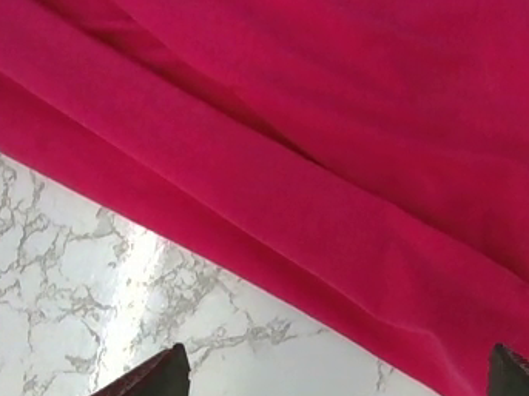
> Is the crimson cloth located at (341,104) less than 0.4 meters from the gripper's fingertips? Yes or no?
yes
